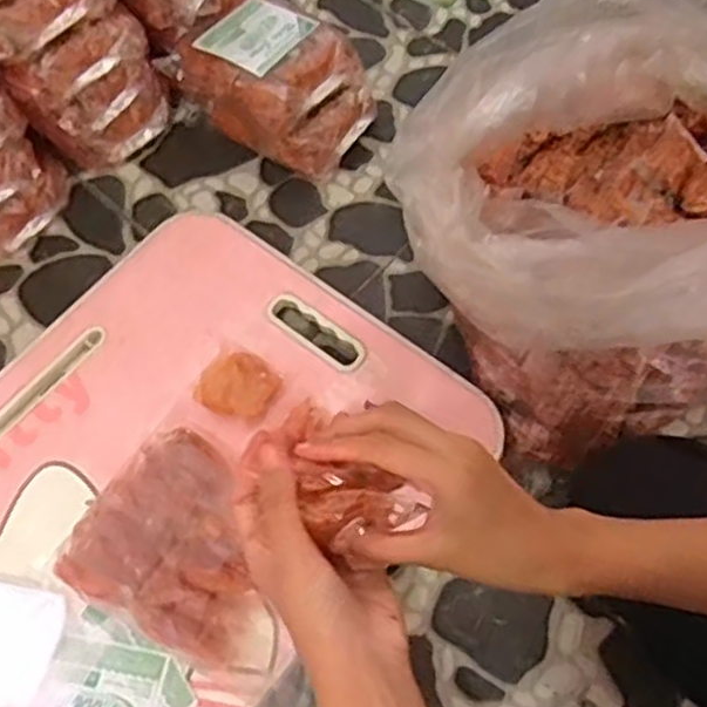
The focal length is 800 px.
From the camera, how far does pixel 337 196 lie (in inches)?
32.40

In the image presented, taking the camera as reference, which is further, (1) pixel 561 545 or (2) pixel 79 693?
(2) pixel 79 693

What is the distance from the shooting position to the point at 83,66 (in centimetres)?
73.9

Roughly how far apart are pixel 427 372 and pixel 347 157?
0.29 metres

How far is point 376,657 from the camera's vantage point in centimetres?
37.2

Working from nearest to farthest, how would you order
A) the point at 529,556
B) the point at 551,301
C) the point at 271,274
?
the point at 529,556
the point at 551,301
the point at 271,274

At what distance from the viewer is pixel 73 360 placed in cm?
72.0

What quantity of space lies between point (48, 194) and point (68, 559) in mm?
381

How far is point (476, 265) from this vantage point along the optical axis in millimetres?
578

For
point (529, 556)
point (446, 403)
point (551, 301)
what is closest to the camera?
point (529, 556)

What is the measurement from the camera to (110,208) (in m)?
0.84

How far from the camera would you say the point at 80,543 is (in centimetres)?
60.3

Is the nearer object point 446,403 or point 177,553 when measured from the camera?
point 177,553

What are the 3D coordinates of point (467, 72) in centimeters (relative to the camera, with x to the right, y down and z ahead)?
(8.8, -21.9, 60.0)

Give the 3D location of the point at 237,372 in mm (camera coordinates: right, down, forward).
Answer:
(-95, 15, 674)

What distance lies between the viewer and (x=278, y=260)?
738 mm

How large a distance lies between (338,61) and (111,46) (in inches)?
8.31

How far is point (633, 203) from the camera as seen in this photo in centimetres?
65.0

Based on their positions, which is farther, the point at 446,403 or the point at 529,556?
the point at 446,403

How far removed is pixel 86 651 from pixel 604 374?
0.44 metres

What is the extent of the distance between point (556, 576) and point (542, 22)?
17.86 inches

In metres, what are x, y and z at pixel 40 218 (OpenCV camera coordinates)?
(-0.311, -0.136, 0.814)

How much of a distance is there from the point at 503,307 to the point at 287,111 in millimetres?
310
